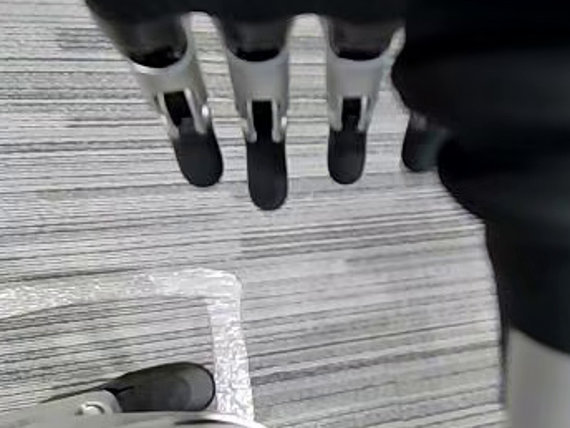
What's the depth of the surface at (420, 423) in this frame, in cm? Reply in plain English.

The surface at (420, 423) is at a depth of 57 cm.

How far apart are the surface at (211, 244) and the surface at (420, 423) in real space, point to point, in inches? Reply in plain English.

The vector from the surface at (211, 244) to the surface at (420, 423) has a length of 13 in.

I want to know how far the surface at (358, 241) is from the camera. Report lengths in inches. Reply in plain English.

Seen from the camera, the surface at (358, 241) lies at a depth of 25 in.

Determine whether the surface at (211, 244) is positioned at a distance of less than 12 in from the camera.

no

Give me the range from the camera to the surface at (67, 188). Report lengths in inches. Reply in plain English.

Looking through the camera, the surface at (67, 188) is about 22 in away.

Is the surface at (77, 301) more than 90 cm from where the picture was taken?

no

